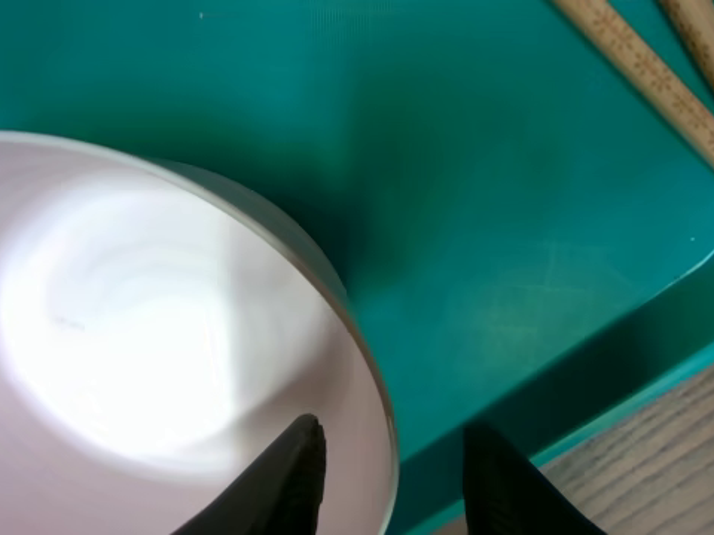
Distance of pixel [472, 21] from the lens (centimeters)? 10.5 cm.
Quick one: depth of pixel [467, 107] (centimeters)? 11.2 cm.
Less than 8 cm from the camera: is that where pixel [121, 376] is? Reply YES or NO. NO.
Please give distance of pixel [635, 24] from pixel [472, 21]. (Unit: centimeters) 3.6 cm.
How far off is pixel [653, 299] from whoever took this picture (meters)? 0.122 m.
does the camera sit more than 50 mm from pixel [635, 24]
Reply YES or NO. YES.
